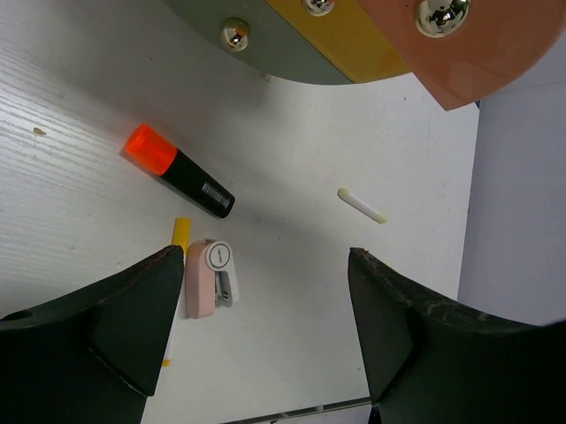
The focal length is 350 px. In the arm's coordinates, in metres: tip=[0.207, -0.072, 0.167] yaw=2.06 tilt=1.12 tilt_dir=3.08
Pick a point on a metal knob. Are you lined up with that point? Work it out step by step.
Metal knob: pixel (439, 18)
Going straight down, the gripper lands at: (116, 235)
Error right in the picture ≈ 0.050 m
Error up in the picture ≈ 0.101 m
Picture right, in the arm's axes = (cos(yaw), sin(yaw)) = (cos(2.06), sin(2.06)) = (-0.470, 0.883)
Picture up, in the arm's axes = (-sin(yaw), cos(yaw)) = (-0.883, -0.470)
Move = error right × picture right + error up × picture up = 0.050 × (-0.470, 0.883) + 0.101 × (-0.883, -0.470) = (-0.113, -0.003) m
New position = tip + move = (0.207, -0.072) + (-0.113, -0.003) = (0.094, -0.075) m
Distance to move = √((-0.113)² + (-0.003)²) = 0.113 m
Lined up (within 0.02 m)? 0.113 ≥ 0.02, so no
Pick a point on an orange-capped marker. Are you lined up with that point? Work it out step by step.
Orange-capped marker: pixel (146, 146)
Going straight down, the gripper lands at: (116, 235)
Error right in the picture ≈ 0.015 m
Error up in the picture ≈ 0.067 m
Picture right, in the arm's axes = (cos(yaw), sin(yaw)) = (cos(2.06), sin(2.06)) = (-0.470, 0.883)
Picture up, in the arm's axes = (-sin(yaw), cos(yaw)) = (-0.883, -0.470)
Move = error right × picture right + error up × picture up = 0.015 × (-0.470, 0.883) + 0.067 × (-0.883, -0.470) = (-0.066, -0.018) m
New position = tip + move = (0.207, -0.072) + (-0.066, -0.018) = (0.141, -0.090) m
Distance to move = √((-0.066)² + (-0.018)²) = 0.068 m
Lined up (within 0.02 m)? 0.068 ≥ 0.02, so no
